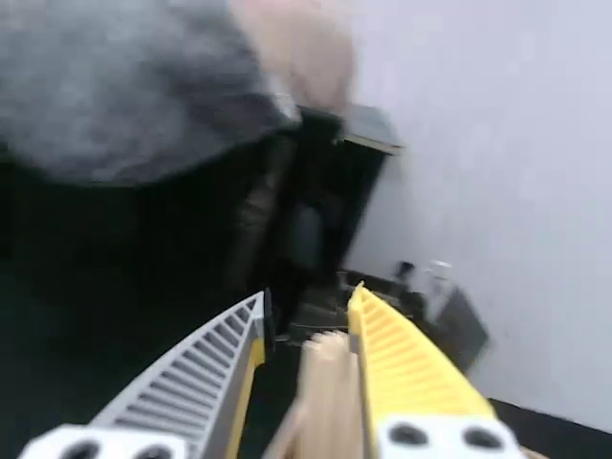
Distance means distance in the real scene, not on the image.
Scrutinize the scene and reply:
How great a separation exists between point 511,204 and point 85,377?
120.8cm

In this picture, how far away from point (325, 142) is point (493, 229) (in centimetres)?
98.1

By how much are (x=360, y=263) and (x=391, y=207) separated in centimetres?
27.2

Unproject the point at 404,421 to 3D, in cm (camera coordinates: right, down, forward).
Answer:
(1.9, 3.5, 7.7)

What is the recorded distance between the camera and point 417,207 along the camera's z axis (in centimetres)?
159.0

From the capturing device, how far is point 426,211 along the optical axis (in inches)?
62.35

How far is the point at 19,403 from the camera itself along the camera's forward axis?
1.077 feet

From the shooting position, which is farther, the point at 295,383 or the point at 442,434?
the point at 295,383

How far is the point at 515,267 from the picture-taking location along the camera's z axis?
1176 millimetres

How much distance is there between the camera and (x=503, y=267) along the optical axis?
1227mm

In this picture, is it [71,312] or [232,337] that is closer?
[232,337]

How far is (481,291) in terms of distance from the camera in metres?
1.297

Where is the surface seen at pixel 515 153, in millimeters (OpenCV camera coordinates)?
(647, -207, 1282)

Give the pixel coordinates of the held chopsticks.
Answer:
(324, 403)

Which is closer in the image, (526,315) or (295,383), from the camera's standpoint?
(295,383)

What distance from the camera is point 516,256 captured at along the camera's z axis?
46.48 inches

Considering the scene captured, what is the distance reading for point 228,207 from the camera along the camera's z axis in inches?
21.35

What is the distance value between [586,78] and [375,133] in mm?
578
